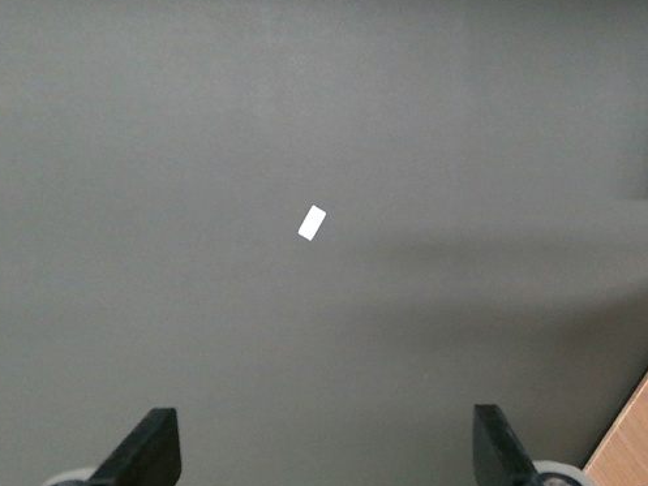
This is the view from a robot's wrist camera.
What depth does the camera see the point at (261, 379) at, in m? Approximately 0.622 meters
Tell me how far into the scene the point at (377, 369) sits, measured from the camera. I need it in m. Approximately 0.609 meters
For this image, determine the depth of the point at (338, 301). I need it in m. Approximately 0.589 meters
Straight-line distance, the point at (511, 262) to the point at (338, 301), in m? Approximately 0.204 meters
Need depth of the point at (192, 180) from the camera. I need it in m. Approximately 0.566 meters
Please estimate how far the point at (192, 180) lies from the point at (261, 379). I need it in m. Approximately 0.252 meters
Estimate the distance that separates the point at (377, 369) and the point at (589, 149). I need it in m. Approximately 0.347 meters
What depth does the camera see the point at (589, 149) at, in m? Approximately 0.523 meters
